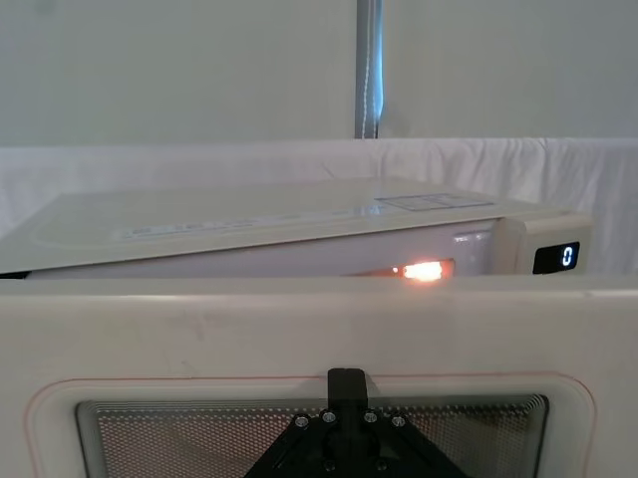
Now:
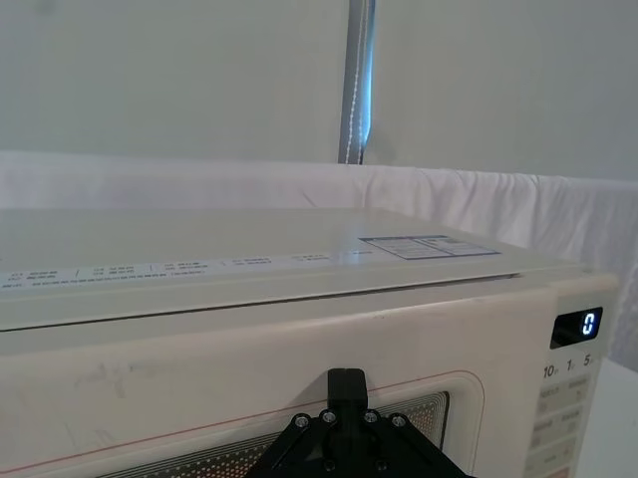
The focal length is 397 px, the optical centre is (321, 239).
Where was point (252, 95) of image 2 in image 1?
[271, 80]
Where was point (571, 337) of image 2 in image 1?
[553, 266]
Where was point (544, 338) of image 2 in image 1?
[526, 266]
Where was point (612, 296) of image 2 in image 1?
[587, 232]
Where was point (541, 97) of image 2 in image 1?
[552, 60]
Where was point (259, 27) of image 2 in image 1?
[274, 16]
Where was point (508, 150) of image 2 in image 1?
[520, 116]
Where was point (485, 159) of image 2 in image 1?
[497, 126]
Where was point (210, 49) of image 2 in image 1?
[231, 40]
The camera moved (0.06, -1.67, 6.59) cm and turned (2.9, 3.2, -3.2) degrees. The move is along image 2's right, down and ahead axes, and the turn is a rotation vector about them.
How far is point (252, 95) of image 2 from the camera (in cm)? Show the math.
In image 1: (271, 80)
Lens distortion: small
Without the rotation = (271, 80) rotated by (-2.9, -3.2, 3.2) degrees = (258, 99)
Shift in x = 258 - 252 = 6 px, too small to triangulate
Depth ≈ 72.8 cm
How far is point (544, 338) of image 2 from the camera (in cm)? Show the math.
In image 1: (526, 266)
Lens distortion: small
Without the rotation = (526, 266) rotated by (-2.9, -3.2, 3.2) degrees = (497, 296)
Shift in x = 497 - 544 = -47 px
Pixels from centre = 497 - 321 = 176 px
Depth = (focal length · move right - pixels from centre · move ahead) / shift = (397 · 0.06 - 176 · 6.59) / (-47) = (23.82 - 1159.84) / (-47) = -1136.02 / (-47) = 24.2 cm
